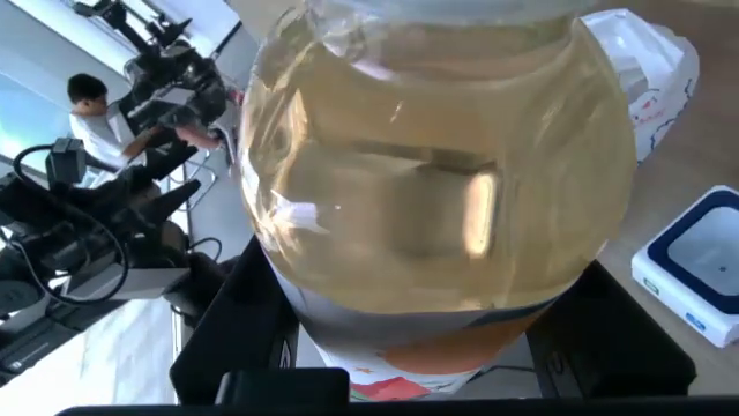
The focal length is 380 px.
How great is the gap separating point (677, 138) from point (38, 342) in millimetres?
904

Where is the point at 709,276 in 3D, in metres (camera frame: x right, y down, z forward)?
(0.300, 0.062, 0.331)

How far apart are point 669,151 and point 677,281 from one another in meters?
0.207

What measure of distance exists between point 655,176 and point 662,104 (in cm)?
10.5

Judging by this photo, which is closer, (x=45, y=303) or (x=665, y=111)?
(x=665, y=111)

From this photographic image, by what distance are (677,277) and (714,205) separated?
8.2 cm

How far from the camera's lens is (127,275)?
20.65 inches

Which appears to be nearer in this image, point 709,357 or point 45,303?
point 709,357

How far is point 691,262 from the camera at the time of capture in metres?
0.343

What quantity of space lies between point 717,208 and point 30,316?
0.823 meters

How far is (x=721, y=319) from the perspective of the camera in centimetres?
31.1

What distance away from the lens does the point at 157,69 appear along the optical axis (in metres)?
2.274

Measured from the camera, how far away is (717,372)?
0.331m

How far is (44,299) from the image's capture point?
511 mm

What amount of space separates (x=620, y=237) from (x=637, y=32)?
0.235 meters

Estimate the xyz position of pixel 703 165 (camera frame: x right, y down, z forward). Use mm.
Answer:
(390, -48, 437)

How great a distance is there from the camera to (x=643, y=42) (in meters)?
0.420

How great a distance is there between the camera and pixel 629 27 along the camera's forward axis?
1.420 feet

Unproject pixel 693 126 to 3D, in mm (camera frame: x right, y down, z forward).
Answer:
(402, -100, 465)

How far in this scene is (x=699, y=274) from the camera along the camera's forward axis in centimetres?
33.5

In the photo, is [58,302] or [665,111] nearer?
[665,111]
